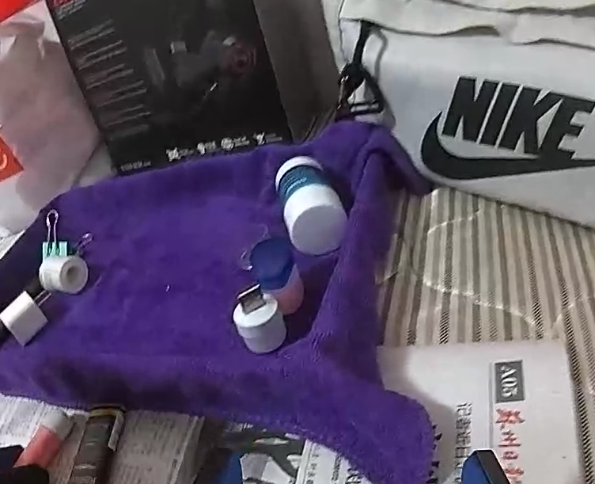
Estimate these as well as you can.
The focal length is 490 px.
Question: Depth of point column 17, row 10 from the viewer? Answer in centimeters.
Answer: 42 cm.

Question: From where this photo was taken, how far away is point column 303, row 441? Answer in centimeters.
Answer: 20 cm.

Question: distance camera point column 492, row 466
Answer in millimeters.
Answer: 95 mm.

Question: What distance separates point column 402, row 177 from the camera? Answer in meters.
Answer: 0.33 m.

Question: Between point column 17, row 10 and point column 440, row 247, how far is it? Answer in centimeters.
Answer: 49 cm.

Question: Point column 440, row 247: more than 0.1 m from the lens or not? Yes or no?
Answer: Yes.

